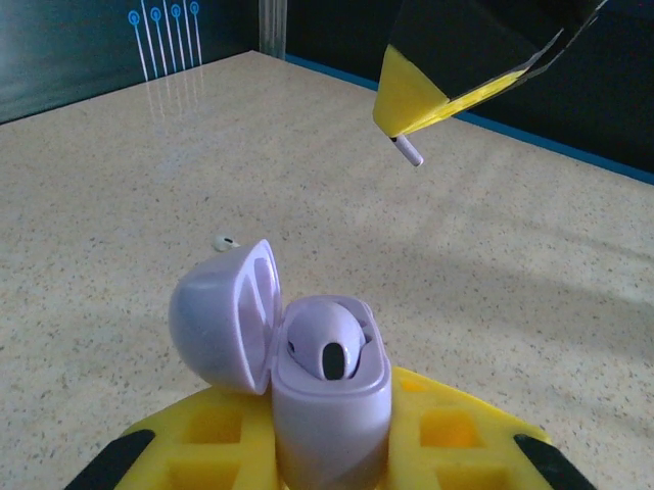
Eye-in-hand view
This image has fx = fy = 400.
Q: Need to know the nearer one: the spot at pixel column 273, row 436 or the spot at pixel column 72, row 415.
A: That would be the spot at pixel column 273, row 436.
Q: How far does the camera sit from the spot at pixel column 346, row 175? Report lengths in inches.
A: The depth is 18.1 in.
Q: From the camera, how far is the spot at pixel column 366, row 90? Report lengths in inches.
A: Approximately 26.1 in.
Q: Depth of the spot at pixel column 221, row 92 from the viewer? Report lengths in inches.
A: It's about 23.5 in away.
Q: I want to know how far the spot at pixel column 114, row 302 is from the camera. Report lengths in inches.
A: I'd say 11.6 in.
